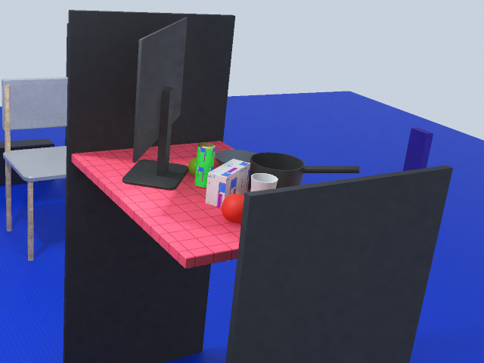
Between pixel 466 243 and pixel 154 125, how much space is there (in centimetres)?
286.2

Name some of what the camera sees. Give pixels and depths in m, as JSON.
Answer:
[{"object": "monitor", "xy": [158, 106], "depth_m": 2.013}, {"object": "pot", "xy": [290, 164], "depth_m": 2.174}]

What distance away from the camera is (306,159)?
5.532 meters

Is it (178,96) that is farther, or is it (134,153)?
(178,96)

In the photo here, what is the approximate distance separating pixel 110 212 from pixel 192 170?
1.417ft

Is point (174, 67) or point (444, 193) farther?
point (174, 67)

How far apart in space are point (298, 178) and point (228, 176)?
248 millimetres

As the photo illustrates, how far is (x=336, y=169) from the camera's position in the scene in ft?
6.719

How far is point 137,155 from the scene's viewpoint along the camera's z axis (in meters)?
1.854

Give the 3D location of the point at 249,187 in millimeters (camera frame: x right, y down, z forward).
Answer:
(22, 18, 2104)

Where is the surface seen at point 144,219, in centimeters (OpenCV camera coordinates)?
(-26.2, 10.2, 182.0)

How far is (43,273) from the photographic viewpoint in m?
3.372

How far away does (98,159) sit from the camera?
7.314 feet

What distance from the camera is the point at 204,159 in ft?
6.699

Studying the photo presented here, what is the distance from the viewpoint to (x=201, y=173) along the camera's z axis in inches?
81.06

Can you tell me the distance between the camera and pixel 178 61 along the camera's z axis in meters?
2.202

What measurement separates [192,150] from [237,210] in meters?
0.646

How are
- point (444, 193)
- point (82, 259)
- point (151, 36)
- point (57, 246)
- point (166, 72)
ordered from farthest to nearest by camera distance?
1. point (57, 246)
2. point (82, 259)
3. point (166, 72)
4. point (151, 36)
5. point (444, 193)
